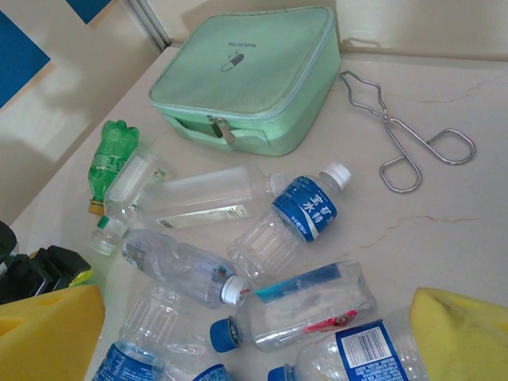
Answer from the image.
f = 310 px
- Determine how far the end effector tips are from the blue-labelled bottle seen at x=298, y=210.
- 23.5 centimeters
